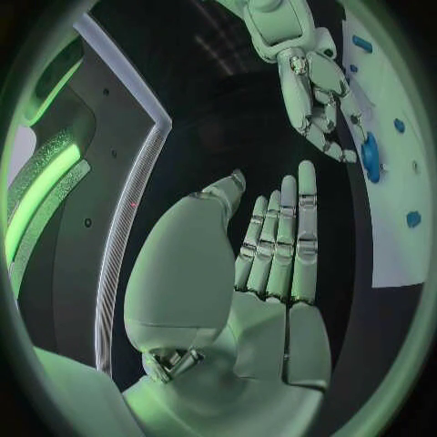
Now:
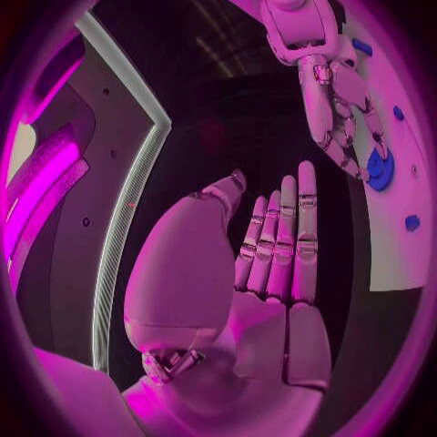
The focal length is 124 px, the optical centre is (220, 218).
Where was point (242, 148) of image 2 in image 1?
[242, 147]
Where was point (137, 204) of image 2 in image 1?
[139, 204]
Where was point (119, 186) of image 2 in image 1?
[120, 186]
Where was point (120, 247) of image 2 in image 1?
[122, 246]
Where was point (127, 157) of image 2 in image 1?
[127, 158]
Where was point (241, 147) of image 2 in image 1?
[241, 146]
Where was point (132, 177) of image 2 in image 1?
[133, 177]
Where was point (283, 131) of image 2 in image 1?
[283, 130]
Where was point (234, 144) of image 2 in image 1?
[234, 143]
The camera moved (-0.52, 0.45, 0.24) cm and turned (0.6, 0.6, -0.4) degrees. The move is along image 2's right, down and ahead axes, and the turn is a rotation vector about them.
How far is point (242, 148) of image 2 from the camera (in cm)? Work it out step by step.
Match in image 1: (242, 147)
Lens distortion: too large to triangulate
Depth by eye ≈ 76.8 cm
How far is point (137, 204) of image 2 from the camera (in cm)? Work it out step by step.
Match in image 1: (139, 204)
Lens distortion: too large to triangulate
Depth by eye ≈ 122.8 cm
